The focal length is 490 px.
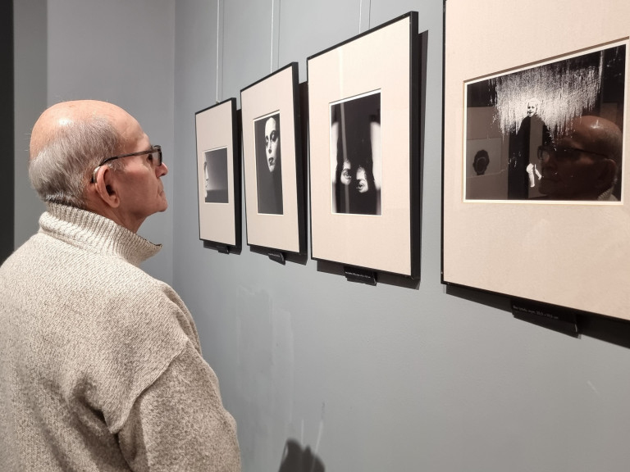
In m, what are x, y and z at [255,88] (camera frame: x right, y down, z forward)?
(-0.24, -0.58, 1.91)

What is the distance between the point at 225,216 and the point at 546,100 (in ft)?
5.41

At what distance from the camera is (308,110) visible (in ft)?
5.15

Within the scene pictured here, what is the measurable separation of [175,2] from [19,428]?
9.43ft

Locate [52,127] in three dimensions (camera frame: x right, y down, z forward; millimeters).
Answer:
(-584, -242, 1053)

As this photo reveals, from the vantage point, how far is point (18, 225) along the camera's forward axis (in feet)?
9.28

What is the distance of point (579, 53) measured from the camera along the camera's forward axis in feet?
2.73

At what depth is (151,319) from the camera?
91 centimetres

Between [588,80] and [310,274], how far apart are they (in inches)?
41.3

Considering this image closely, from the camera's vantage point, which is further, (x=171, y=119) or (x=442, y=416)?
(x=171, y=119)

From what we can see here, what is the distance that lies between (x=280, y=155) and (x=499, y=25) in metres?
0.93

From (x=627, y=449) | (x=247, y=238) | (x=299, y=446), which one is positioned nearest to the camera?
(x=627, y=449)

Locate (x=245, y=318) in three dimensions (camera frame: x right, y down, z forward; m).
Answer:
(-0.31, 0.37, 2.18)

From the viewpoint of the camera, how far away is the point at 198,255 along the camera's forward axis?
275 centimetres

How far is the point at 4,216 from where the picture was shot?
278 cm

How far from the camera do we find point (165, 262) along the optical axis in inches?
127

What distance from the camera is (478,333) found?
3.55 feet

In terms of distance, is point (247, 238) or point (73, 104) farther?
point (247, 238)

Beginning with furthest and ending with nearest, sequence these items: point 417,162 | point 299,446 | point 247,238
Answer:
point 247,238 > point 299,446 > point 417,162

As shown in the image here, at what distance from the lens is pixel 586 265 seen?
834mm

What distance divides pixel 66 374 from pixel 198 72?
2.14 meters

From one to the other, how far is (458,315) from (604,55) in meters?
0.58

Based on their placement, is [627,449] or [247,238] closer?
[627,449]
